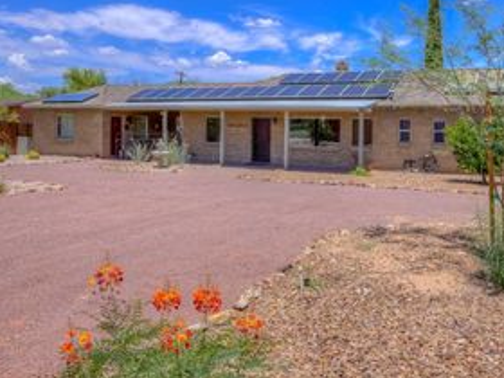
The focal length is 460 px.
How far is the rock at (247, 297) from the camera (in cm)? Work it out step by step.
Endpoints: (235, 309), (259, 287)
Actual span ≈ 34.7 cm
Apparent span = √((259 - 235)² + (309 - 287)²) = 33 px
Depth = focal length × actual span / apparent span = 460 × 34.7 / 33 = 483.7 cm
